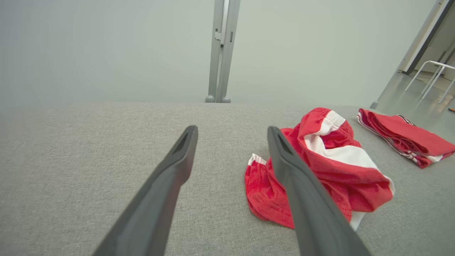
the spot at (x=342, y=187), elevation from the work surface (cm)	6.5
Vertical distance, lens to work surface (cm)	20.6
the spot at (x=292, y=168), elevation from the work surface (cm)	15.1
